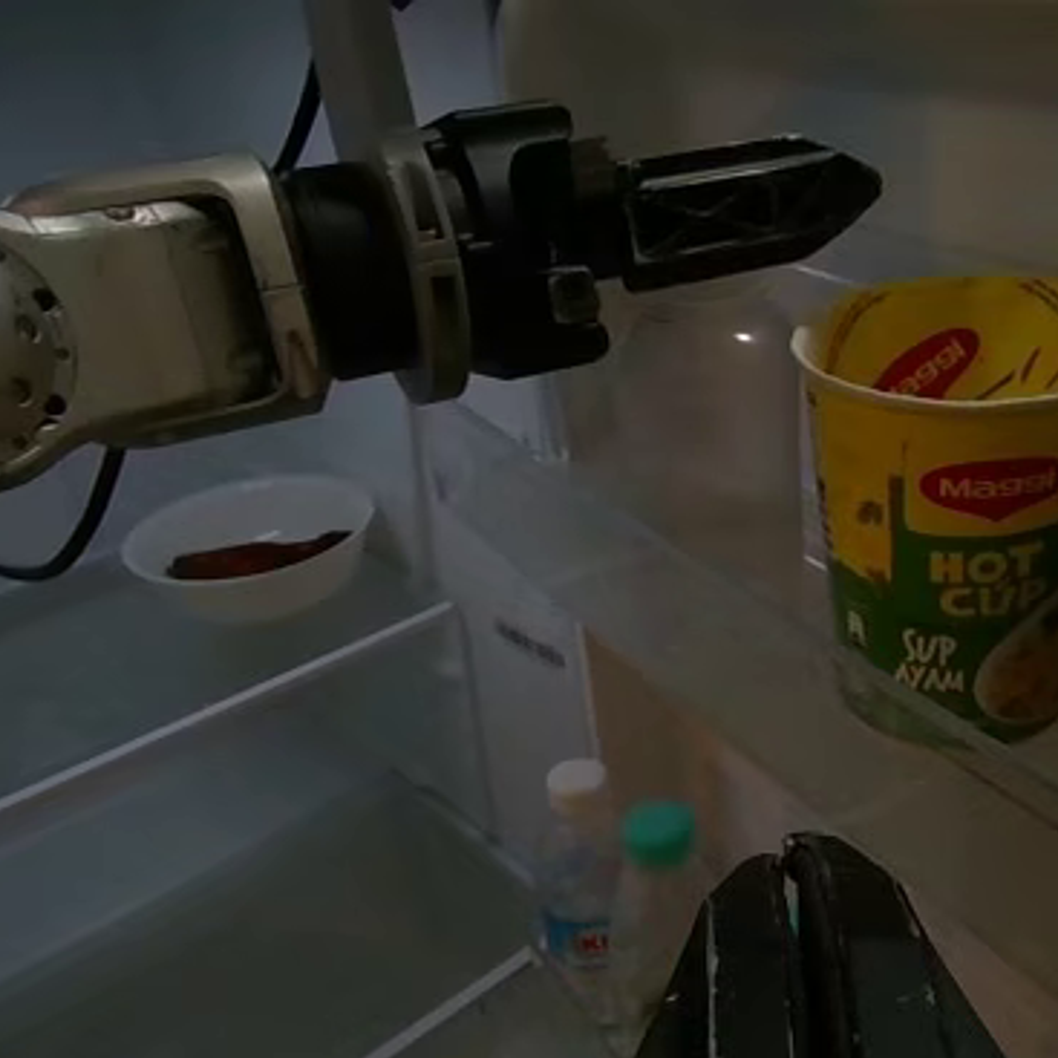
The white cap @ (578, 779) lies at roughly 0.506m from the camera.
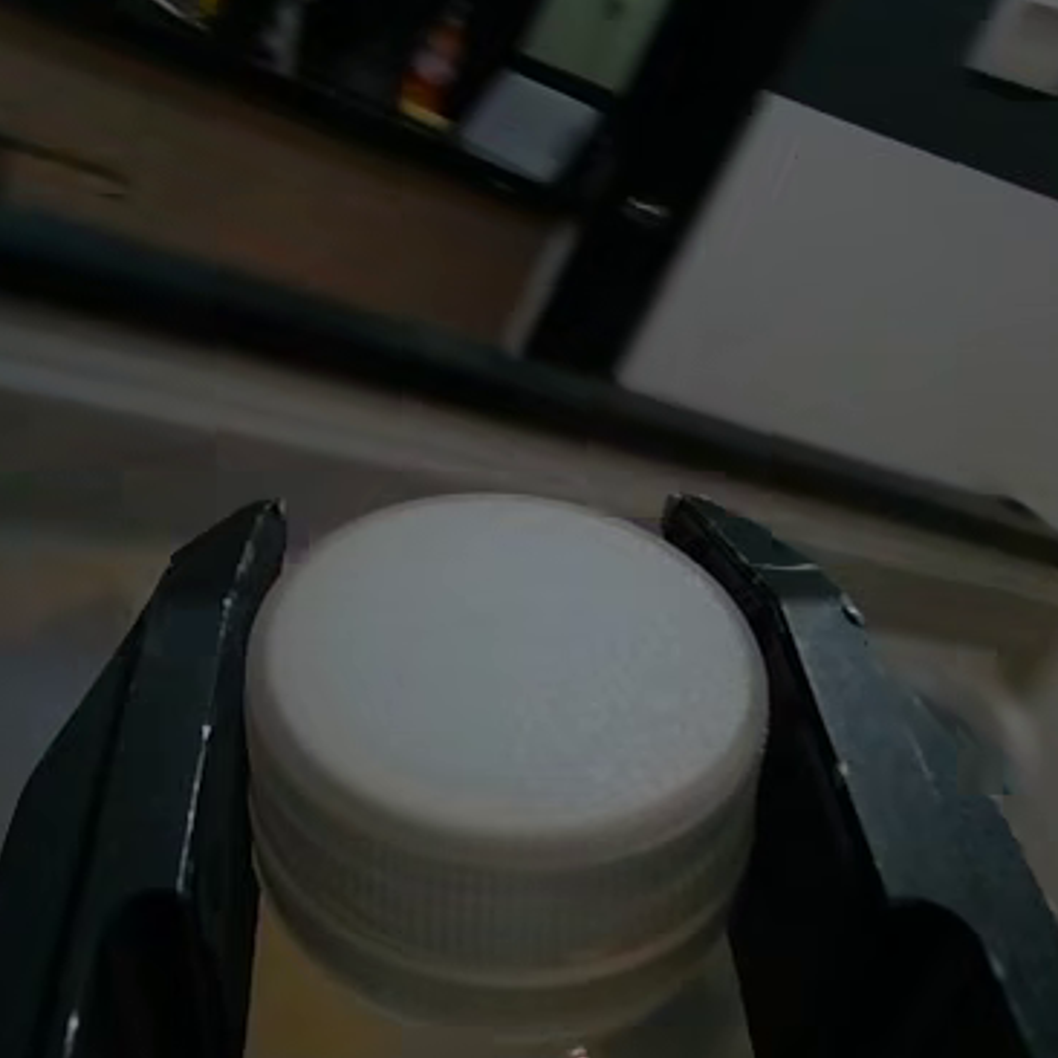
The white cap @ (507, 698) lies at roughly 0.077m from the camera.
